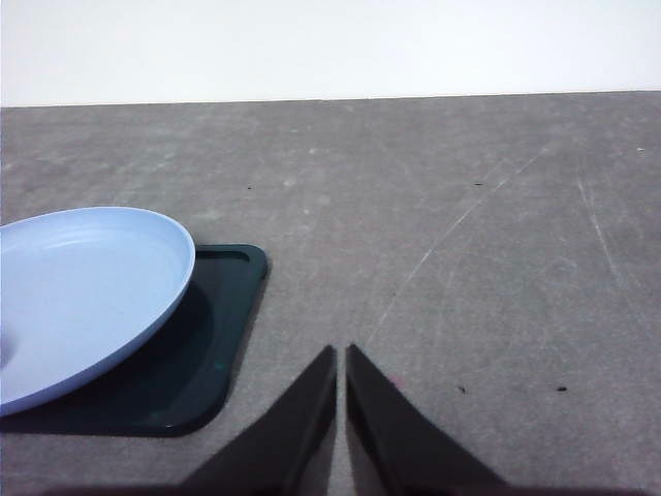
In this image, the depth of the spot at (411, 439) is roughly 7.7cm.
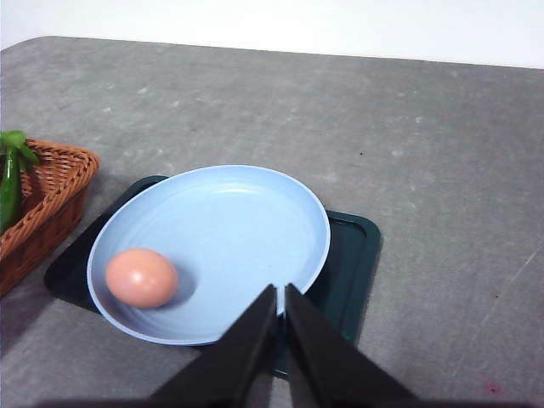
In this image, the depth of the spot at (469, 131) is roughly 47.6cm.
